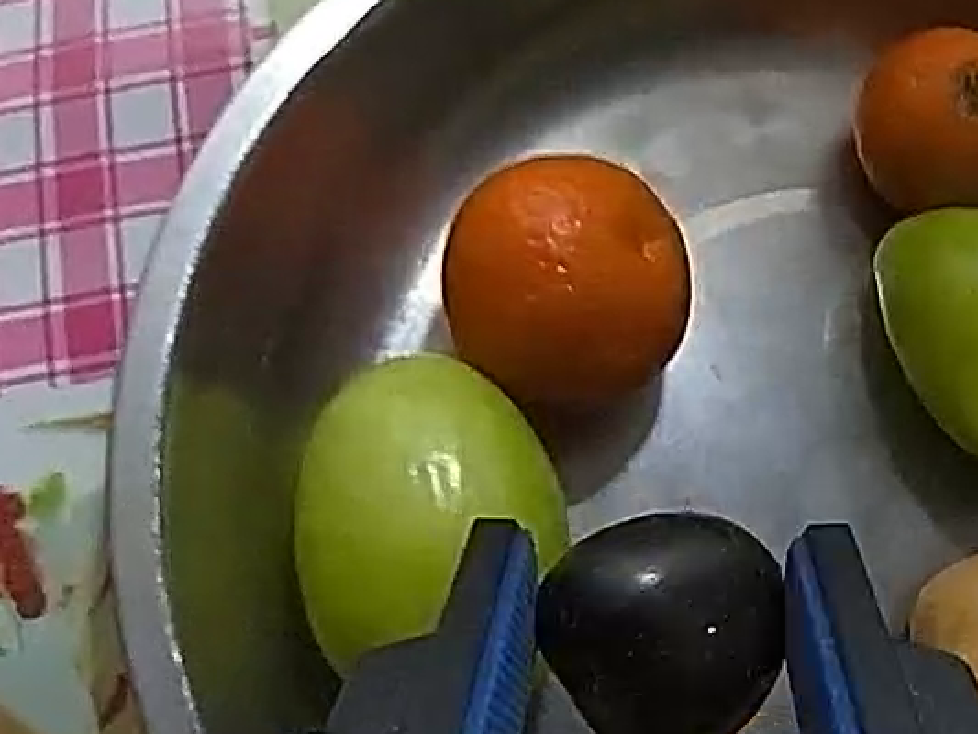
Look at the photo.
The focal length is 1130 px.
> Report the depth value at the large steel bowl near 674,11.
20.8 cm
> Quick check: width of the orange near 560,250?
3.6 cm
